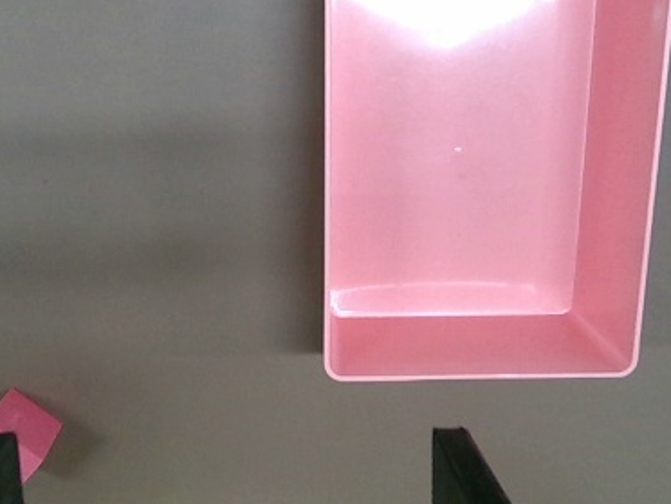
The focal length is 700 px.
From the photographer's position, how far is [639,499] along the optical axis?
72.6 centimetres

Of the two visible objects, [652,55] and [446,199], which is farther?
[446,199]

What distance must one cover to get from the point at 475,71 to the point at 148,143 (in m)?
0.282

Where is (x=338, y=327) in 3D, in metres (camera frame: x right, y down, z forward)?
(0.001, 0.066, 0.627)

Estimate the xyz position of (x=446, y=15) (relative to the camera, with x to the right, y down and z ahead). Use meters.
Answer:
(0.091, -0.194, 0.566)

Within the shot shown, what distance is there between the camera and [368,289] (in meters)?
0.639

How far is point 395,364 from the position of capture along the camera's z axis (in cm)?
57.6

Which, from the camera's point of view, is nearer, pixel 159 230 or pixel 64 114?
pixel 64 114

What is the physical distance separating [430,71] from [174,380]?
36.1 cm

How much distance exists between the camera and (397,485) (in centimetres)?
70.3

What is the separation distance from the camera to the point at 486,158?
607 millimetres

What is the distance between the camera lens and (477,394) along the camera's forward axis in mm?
678

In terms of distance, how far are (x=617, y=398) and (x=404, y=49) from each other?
383mm

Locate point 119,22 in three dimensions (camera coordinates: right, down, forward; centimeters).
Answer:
(-17.8, -18.9, 54.8)

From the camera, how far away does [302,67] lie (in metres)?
0.571

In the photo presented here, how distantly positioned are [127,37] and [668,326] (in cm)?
54.5

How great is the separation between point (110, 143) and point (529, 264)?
0.382 meters

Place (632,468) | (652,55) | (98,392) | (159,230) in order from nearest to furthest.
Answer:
(652,55) → (159,230) → (98,392) → (632,468)

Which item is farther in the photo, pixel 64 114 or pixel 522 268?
pixel 522 268

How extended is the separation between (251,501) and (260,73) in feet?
1.349

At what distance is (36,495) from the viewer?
0.681 m

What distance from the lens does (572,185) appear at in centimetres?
61.9

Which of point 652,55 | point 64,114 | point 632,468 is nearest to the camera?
point 652,55
